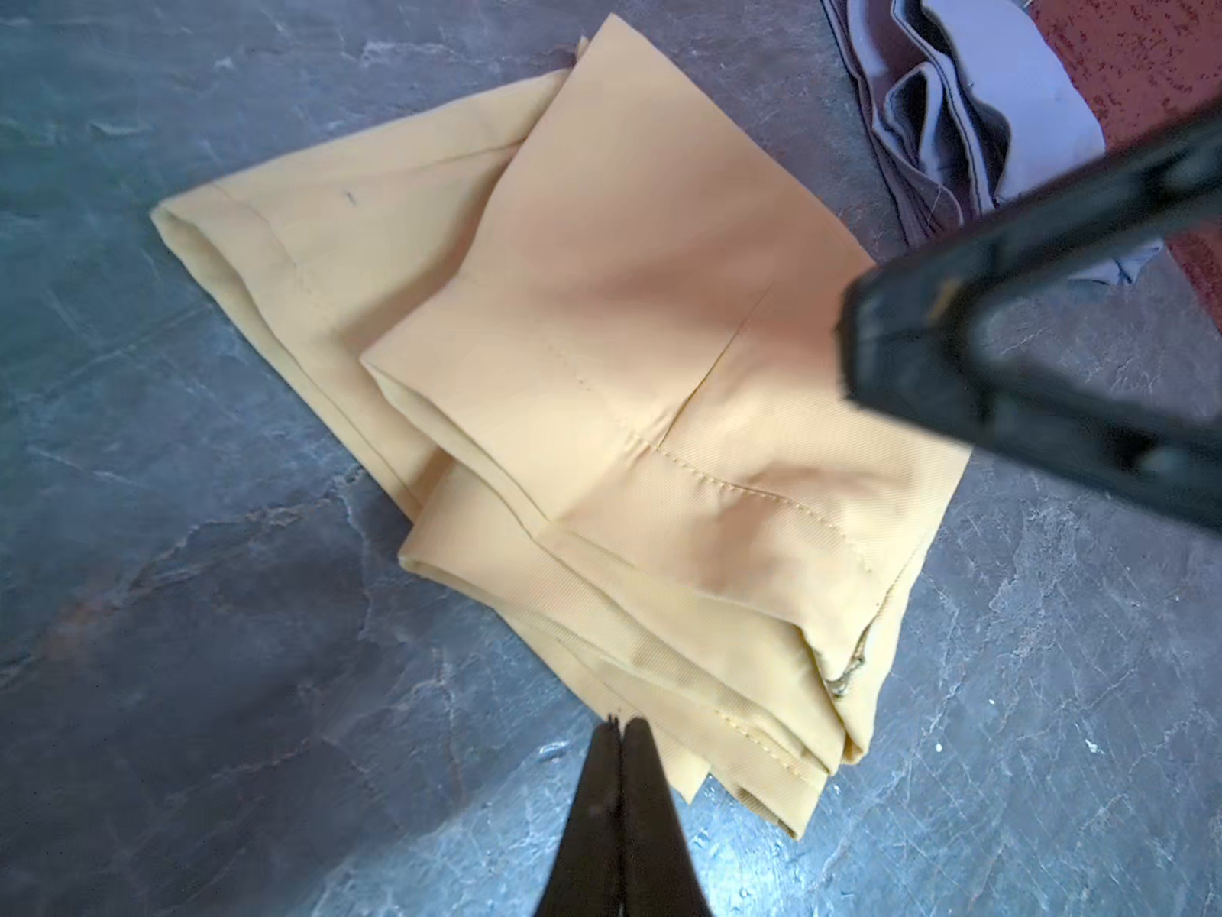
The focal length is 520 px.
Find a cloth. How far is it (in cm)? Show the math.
Pixel: (538, 281)
Endpoints: (348, 137), (894, 647)
Size in the image = √((894 - 348)² + (647 - 137)²) = 747 px
Actual size ≈ 23.0 cm
Depth = focal length · actual size / size in the image = 520 · 23.0 / 747 = 16.0 cm
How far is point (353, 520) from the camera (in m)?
0.153
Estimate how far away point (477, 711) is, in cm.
15.0
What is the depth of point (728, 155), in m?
0.212
